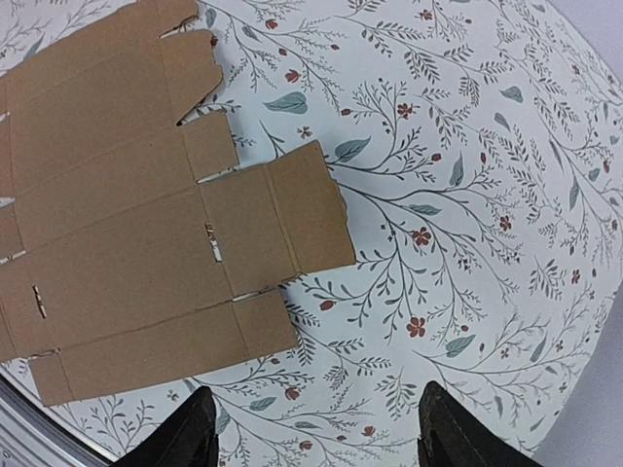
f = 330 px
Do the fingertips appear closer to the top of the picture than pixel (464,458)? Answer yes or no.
yes
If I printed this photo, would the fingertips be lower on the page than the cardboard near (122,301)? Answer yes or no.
yes
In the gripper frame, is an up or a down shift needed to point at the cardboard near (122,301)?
down
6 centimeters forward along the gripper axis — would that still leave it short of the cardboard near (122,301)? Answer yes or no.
yes
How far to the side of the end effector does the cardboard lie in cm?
left 15.3 centimeters
